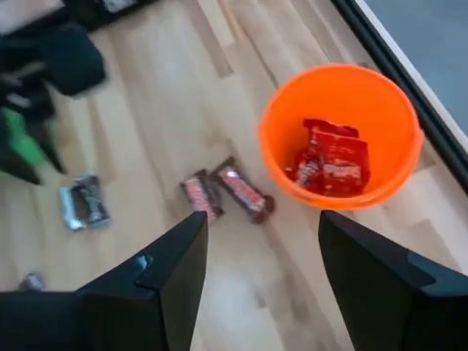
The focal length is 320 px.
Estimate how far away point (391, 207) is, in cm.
38.7
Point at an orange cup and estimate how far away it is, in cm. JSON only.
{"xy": [374, 102], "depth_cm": 33.7}
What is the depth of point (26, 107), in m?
0.25
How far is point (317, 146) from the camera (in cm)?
38.7
